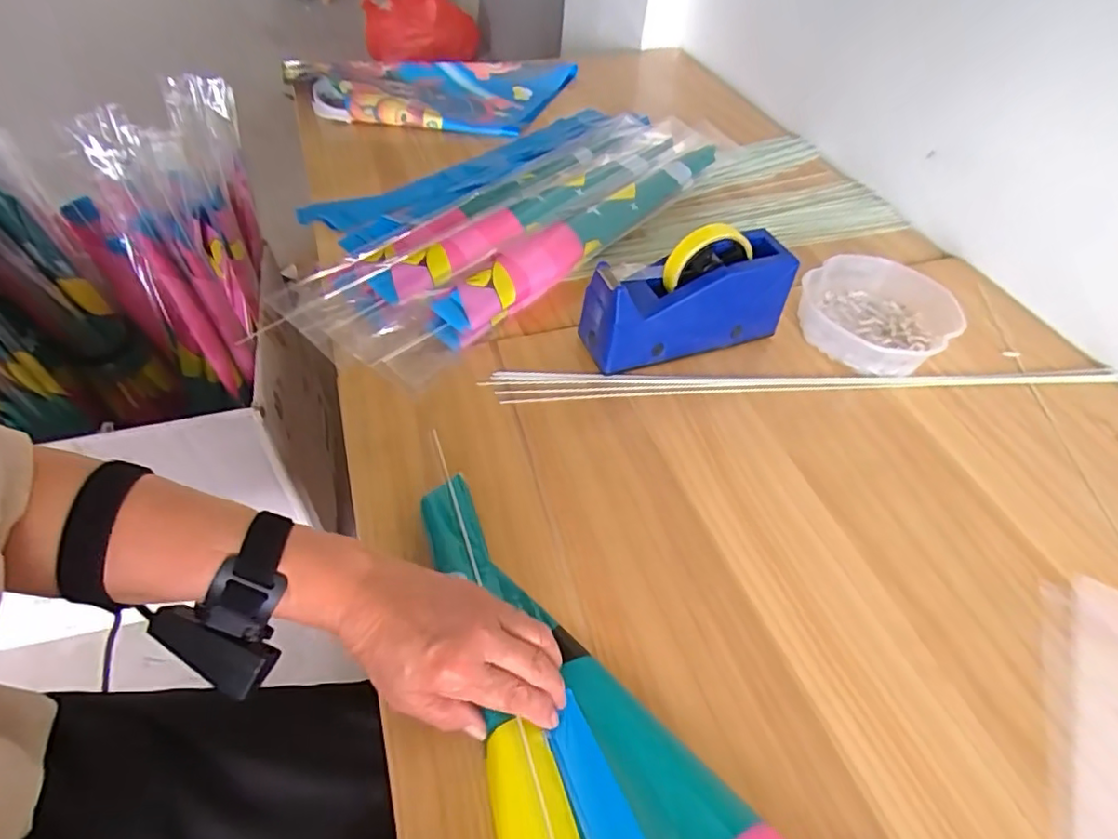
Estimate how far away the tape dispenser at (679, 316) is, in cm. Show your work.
Edges: (579, 324), (794, 277)
Physical span ≈ 21.8 cm
Apparent span = √((794 − 579)² + (324 − 277)²) = 220 px
Focal length ≈ 590 px
Distance from the camera = focal length × physical span ÷ apparent span = 590 × 21.8 ÷ 220 = 58.5 cm
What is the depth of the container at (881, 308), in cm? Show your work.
Edges: (797, 317), (966, 317)
Physical span ≈ 17.8 cm
Apparent span = 966 − 797 = 169 px
Distance from the camera = focal length × physical span ÷ apparent span = 590 × 17.8 ÷ 169 = 62.1 cm
